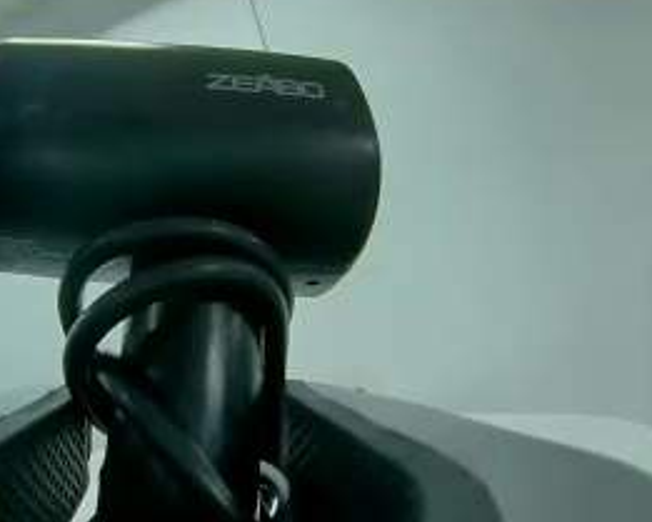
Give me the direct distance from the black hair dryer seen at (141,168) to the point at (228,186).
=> 1.0 inches
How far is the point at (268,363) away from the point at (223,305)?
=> 0.9 inches
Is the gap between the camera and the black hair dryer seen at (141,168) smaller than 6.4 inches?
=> Yes
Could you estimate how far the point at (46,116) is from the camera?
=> 2.9 inches
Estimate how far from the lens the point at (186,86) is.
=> 3.6 inches
